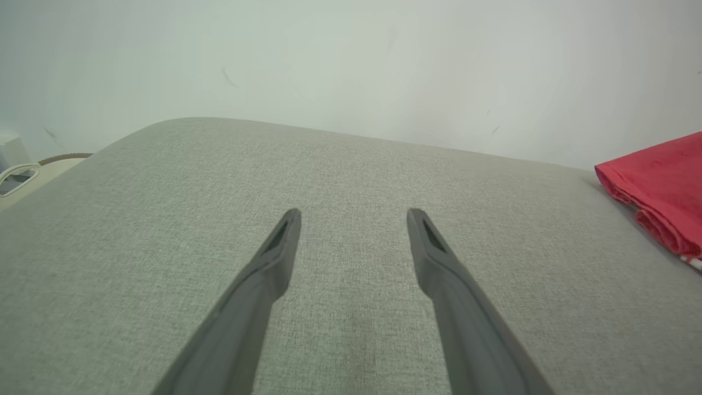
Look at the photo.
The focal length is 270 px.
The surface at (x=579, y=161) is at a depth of 59.3 cm.
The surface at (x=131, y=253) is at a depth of 17.7 cm.
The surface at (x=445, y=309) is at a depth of 7.1 cm.
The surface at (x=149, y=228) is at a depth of 19.6 cm.
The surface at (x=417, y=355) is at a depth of 14.5 cm.
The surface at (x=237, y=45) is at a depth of 48.7 cm.
